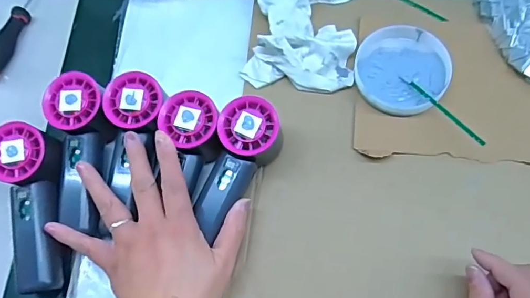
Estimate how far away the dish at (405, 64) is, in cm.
44.5
